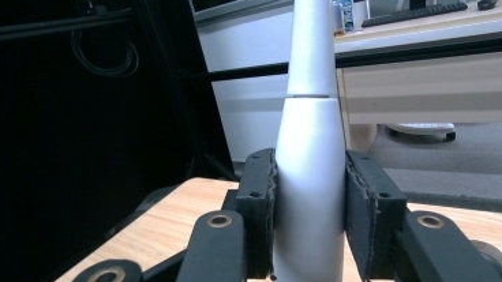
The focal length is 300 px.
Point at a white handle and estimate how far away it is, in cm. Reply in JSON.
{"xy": [308, 190], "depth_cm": 9.3}
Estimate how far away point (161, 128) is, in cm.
147.8
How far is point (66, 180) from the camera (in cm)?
112.8
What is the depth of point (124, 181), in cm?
133.3
